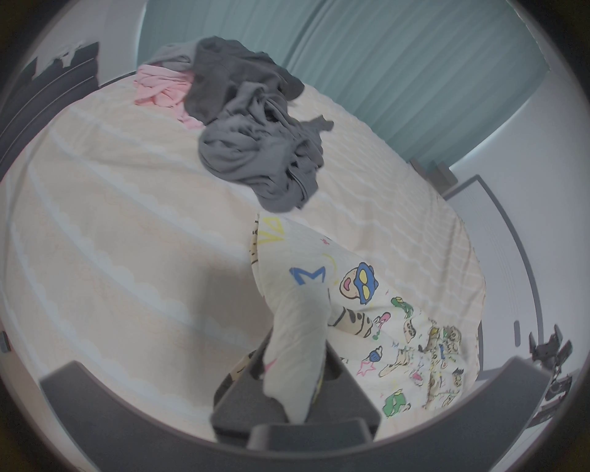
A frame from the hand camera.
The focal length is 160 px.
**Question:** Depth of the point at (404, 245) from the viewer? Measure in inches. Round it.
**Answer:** 13

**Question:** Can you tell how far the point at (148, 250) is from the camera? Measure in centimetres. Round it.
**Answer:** 12

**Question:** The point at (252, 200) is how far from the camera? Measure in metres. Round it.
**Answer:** 0.20

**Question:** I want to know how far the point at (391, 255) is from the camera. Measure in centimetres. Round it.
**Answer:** 29

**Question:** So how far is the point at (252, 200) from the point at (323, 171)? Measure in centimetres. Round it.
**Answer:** 19

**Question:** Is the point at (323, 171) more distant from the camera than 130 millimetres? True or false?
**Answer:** true

